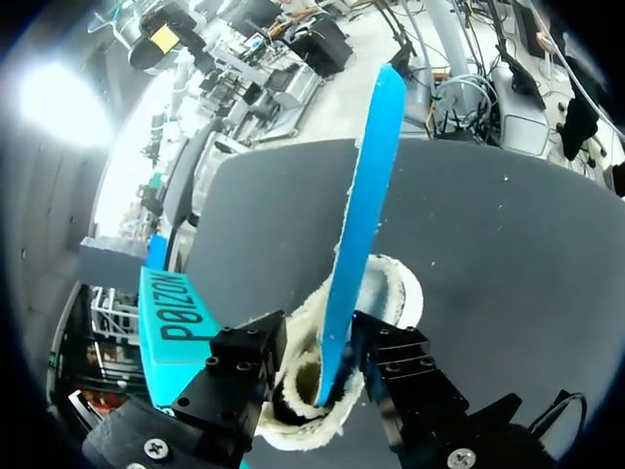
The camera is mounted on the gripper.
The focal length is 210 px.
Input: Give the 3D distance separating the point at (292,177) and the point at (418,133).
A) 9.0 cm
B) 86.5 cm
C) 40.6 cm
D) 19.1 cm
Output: B
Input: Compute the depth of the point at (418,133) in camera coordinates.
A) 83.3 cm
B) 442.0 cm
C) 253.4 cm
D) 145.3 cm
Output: A
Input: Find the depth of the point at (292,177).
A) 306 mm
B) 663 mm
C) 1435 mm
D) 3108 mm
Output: A
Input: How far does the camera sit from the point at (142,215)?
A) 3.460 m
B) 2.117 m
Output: A
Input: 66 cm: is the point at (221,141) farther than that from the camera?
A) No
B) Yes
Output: B
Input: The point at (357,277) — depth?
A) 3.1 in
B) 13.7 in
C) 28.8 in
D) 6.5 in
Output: A
